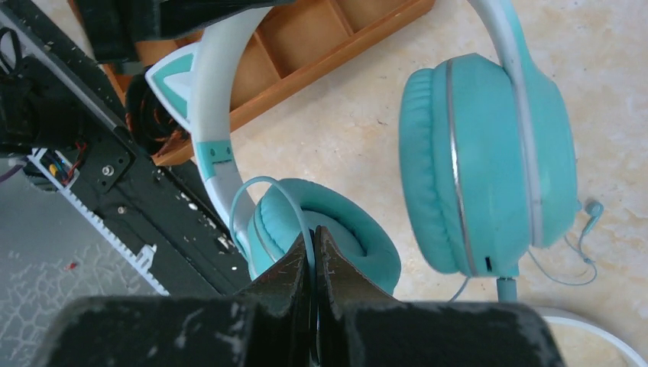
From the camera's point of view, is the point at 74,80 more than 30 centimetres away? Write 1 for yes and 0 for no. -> 1
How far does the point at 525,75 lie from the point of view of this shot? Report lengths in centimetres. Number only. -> 11
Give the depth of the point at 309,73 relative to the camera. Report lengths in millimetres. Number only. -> 345
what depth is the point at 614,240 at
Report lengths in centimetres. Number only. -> 35
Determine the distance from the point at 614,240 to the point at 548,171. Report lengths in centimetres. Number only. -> 35
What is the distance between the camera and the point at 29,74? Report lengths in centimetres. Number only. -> 43
